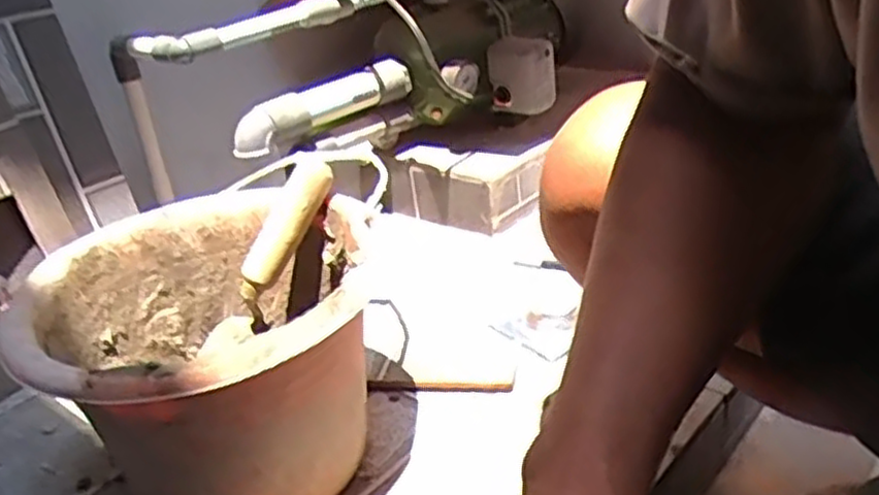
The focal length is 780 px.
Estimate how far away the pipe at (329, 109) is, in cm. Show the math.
Edge pixels: (233, 142), (407, 69)
Physical span ≈ 24.3 cm
Span in the image = sqrt((407 - 233)^2 + (142 - 69)^2) = 189 px
Distance = focal length * physical span / span in the image = 780 * 24.3 / 189 = 100.3 cm
